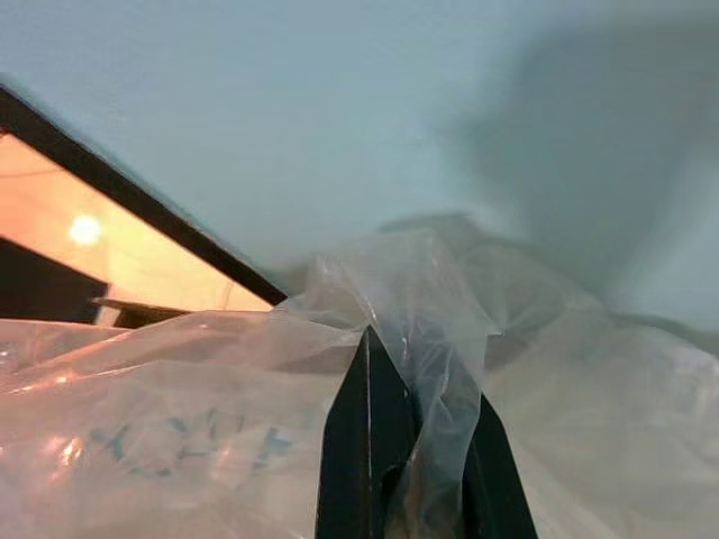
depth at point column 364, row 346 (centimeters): 9
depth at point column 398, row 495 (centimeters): 7
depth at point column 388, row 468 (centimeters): 7
